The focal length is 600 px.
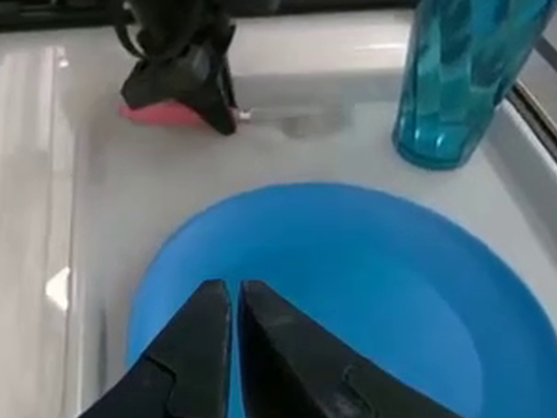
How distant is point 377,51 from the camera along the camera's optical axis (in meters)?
0.618

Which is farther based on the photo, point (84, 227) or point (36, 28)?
point (36, 28)

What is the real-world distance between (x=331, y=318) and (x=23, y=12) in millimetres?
449

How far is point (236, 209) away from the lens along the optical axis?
42.8cm

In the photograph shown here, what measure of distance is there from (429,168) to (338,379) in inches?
17.87

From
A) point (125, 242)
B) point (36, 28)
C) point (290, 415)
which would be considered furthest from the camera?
point (36, 28)

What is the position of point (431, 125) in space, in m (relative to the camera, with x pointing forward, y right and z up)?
(0.480, 0.113, 0.063)

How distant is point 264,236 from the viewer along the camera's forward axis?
0.427 m

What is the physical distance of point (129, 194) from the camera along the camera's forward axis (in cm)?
45.3

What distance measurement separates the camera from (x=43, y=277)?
390mm

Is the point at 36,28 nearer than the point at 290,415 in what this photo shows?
No

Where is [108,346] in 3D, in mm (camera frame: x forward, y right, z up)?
(363, -105, -85)

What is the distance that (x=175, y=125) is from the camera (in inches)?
20.34

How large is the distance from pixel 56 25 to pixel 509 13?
1.403 feet

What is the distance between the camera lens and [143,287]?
1.216 feet

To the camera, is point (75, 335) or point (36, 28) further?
point (36, 28)

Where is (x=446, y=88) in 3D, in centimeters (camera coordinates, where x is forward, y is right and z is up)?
(45.6, 11.8, 8.6)

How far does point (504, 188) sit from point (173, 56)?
0.906ft

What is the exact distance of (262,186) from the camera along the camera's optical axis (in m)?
0.438

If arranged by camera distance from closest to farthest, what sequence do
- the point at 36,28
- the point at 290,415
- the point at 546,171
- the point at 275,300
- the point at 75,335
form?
1. the point at 290,415
2. the point at 275,300
3. the point at 75,335
4. the point at 546,171
5. the point at 36,28

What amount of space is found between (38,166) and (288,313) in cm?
42.4

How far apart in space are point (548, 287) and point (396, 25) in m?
0.337

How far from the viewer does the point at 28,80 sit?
544 millimetres
